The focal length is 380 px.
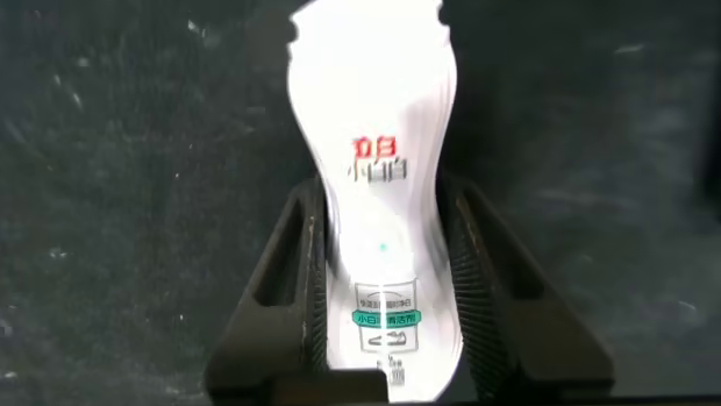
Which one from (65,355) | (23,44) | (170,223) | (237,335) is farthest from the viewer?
(65,355)

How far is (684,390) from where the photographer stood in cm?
20.9

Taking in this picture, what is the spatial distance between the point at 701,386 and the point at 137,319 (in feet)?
0.944

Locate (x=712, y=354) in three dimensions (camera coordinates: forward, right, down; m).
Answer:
(0.197, 0.181, 0.078)

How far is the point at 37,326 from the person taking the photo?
0.148m

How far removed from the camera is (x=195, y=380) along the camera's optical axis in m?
0.169

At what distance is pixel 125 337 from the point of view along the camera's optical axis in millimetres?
155

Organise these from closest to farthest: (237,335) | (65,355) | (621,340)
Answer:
(237,335) → (65,355) → (621,340)

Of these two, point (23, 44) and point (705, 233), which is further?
point (705, 233)

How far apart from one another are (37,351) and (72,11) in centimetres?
13.8

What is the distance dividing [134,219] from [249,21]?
0.264 feet

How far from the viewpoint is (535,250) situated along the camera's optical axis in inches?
6.14

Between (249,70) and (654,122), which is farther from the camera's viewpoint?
(654,122)

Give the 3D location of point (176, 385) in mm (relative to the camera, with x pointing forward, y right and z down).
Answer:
(169, -84, 83)

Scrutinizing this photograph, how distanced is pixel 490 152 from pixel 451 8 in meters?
0.050

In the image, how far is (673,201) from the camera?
0.500 ft

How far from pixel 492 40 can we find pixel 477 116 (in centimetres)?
2.4

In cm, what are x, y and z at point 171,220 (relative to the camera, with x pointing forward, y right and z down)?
(13.4, -6.9, 0.6)

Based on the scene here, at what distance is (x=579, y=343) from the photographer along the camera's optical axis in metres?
0.070

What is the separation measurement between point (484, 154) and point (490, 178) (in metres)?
0.010

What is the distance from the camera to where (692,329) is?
18.8 cm

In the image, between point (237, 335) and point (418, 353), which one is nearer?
point (237, 335)

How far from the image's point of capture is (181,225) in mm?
135
